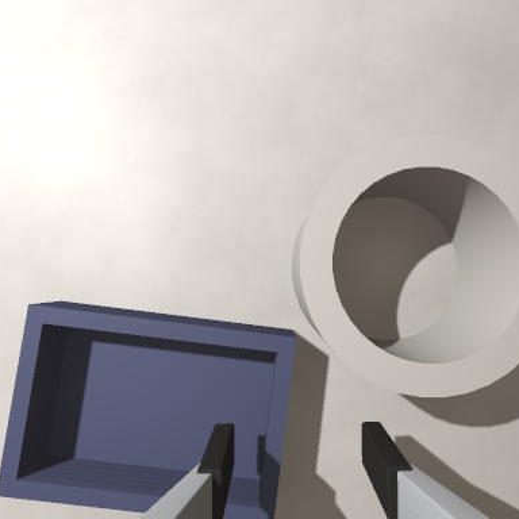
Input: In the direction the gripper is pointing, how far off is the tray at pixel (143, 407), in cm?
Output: That'd be 2.3 centimeters.
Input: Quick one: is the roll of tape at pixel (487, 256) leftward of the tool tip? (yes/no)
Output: no
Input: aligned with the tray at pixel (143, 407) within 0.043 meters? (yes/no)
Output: no
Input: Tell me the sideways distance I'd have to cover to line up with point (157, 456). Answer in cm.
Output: About 6.8 centimeters to the left.
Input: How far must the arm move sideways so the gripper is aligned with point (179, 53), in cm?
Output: Best guess: 6.2 centimeters to the left.
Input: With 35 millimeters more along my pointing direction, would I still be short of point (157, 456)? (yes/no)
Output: no
